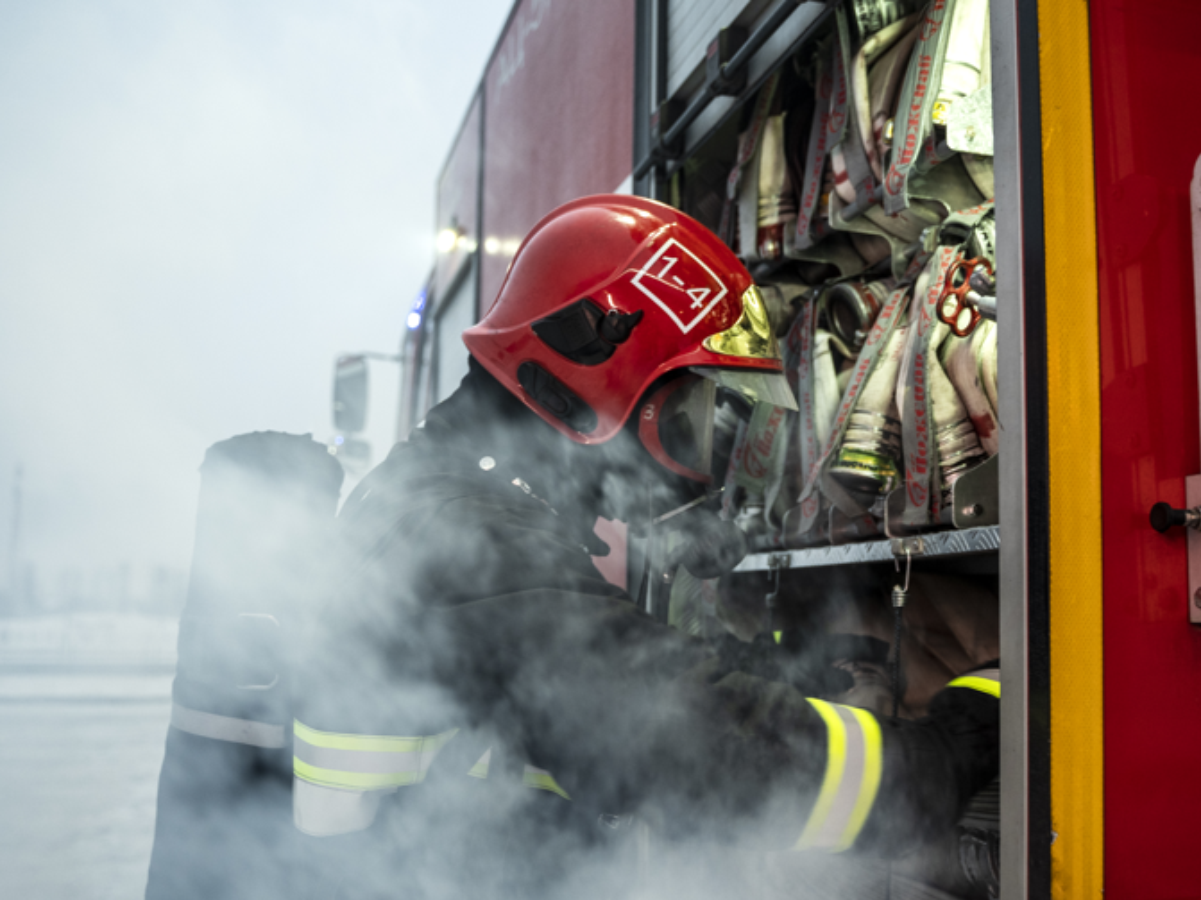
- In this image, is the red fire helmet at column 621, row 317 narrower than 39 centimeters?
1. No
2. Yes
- 2.
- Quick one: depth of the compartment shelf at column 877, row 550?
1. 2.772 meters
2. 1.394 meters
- 2.
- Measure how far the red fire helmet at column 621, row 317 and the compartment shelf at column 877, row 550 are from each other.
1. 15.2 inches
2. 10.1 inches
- 1.
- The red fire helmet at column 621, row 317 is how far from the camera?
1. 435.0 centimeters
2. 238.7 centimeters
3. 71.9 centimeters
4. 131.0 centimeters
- 4.
